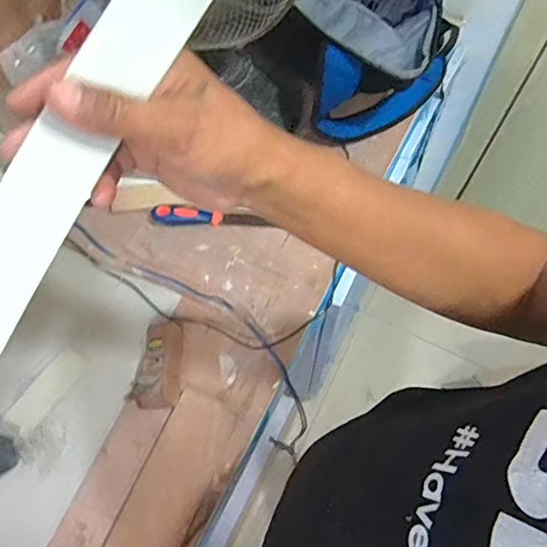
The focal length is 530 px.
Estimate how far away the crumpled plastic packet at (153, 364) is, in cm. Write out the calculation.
Edges: (175, 322), (149, 409)
Real size ~ 12.2 cm
Apparent size = sqrt((175 - 149)**2 + (409 - 322)**2) = 91 px
Distance from the camera = focal length * real size / apparent size = 530 * 12.2 / 91 = 71.1 cm
